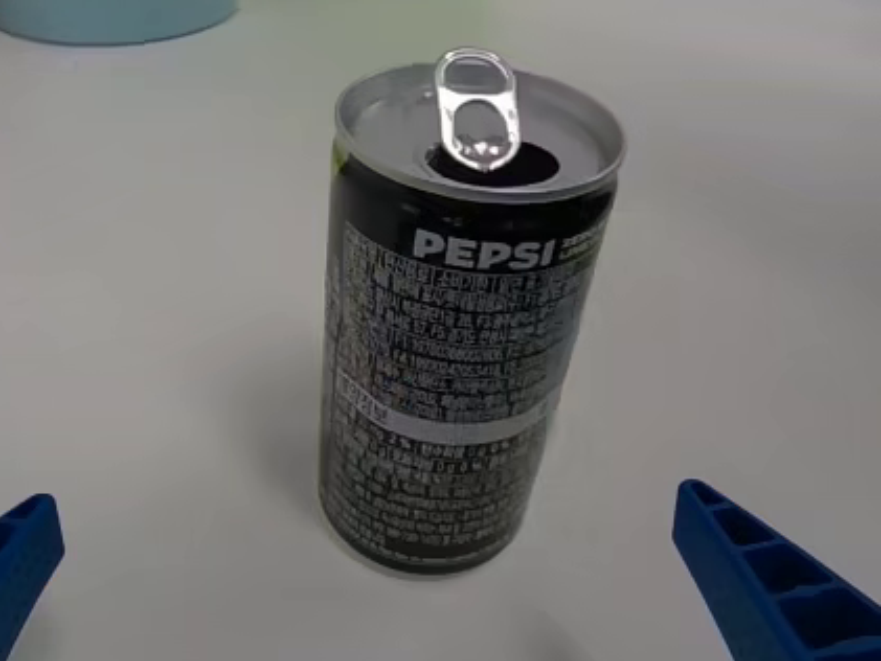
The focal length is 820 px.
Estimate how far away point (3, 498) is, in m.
0.197
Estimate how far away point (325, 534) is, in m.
0.196
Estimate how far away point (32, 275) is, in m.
0.269
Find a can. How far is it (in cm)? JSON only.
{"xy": [467, 231], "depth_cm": 13.2}
